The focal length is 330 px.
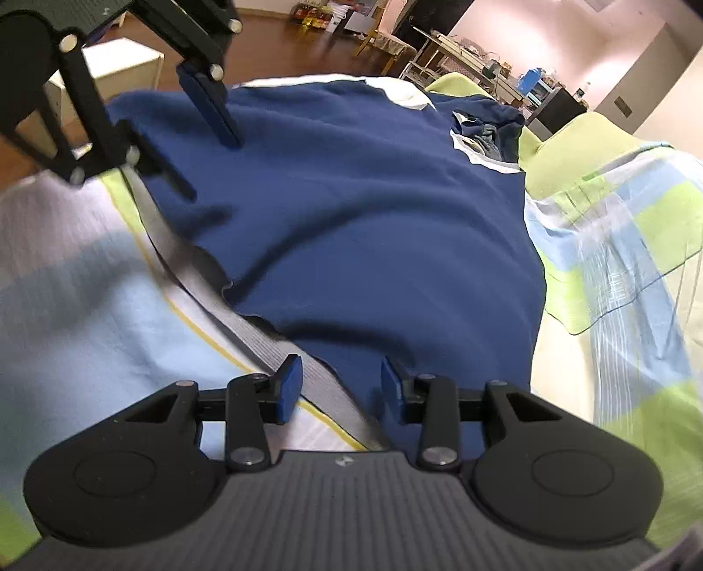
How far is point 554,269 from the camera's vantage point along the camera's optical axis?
0.492 metres

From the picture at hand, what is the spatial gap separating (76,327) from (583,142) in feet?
4.008

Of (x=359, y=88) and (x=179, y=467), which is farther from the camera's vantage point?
(x=359, y=88)

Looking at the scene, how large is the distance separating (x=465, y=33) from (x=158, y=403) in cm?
470.8

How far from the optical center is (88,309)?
13.6 cm

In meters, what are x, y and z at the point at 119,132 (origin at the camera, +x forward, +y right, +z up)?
(0.102, -0.097, 0.067)

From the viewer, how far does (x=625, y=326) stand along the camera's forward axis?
31.9cm

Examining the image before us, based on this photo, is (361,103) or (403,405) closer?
(403,405)

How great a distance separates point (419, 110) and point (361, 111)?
22.3 cm

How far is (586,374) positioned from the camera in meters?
0.337

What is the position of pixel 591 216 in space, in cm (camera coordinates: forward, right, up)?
(52.3, 49.7, 15.4)

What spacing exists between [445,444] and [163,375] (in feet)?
0.444

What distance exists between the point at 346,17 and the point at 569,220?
4441mm

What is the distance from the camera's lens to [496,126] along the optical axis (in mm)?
815

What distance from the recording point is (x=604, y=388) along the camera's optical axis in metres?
0.303

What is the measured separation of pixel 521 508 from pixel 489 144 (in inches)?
35.45

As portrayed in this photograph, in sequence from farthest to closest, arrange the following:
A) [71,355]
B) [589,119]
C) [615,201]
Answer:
[589,119], [615,201], [71,355]

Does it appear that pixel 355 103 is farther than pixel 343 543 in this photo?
Yes

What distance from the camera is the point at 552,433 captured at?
57mm

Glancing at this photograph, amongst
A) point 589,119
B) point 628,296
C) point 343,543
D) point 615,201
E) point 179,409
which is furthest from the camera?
point 589,119

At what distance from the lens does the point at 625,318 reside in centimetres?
32.7

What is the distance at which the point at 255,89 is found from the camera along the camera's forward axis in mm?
292

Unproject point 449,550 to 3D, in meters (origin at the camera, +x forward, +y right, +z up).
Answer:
(0.035, 0.015, -0.038)
